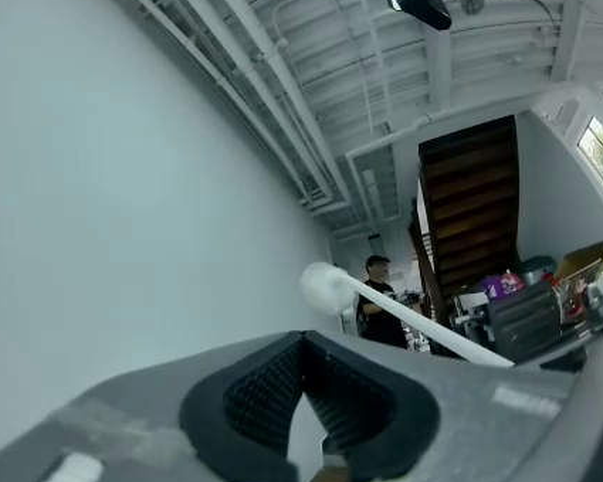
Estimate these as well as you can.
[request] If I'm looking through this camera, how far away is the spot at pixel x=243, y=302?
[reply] 1.01 meters
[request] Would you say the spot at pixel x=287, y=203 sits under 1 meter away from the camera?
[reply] No
